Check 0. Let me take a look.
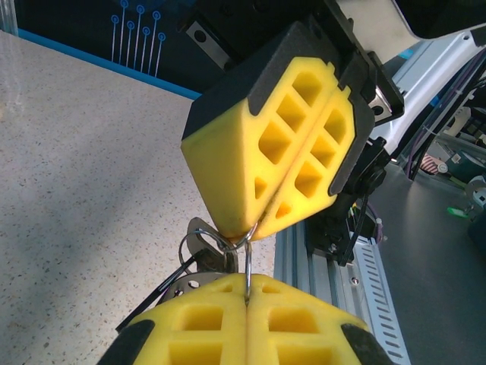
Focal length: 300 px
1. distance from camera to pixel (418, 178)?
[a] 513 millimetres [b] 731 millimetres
b
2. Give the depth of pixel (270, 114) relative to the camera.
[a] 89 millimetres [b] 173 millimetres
a
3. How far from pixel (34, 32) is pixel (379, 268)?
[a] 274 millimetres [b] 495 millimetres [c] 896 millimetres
c
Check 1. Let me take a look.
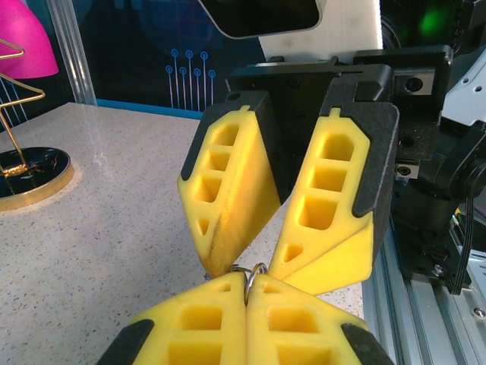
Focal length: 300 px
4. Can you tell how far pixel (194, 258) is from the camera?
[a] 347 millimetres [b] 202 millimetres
a
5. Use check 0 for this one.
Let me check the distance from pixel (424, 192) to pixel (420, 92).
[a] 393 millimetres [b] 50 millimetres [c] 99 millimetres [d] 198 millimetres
a
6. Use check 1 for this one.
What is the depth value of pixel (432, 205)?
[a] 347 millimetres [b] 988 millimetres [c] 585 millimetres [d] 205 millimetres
a
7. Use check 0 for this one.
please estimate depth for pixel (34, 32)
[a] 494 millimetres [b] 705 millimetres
b
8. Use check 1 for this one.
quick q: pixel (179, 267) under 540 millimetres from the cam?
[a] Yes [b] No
a
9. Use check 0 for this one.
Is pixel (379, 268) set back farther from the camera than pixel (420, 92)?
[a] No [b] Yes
b
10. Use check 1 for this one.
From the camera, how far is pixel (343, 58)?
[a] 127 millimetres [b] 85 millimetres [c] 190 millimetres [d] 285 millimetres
a
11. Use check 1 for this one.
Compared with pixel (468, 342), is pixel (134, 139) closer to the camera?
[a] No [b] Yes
a
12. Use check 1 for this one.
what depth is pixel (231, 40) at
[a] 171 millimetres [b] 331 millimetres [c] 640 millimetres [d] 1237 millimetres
c
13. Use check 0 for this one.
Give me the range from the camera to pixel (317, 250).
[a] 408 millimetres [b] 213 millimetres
a
